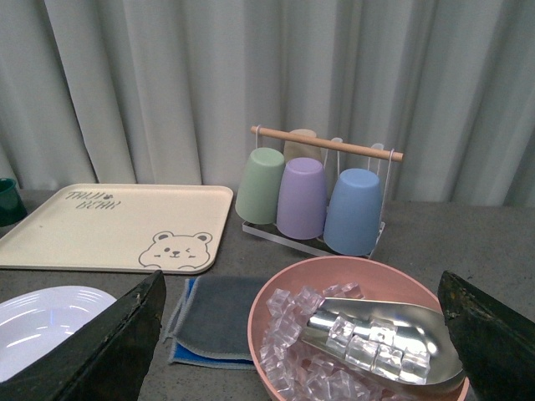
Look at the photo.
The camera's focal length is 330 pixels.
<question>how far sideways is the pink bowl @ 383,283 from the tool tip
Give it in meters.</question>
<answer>Right 0.126 m</answer>
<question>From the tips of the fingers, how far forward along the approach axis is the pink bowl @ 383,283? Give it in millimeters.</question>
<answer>213 mm</answer>
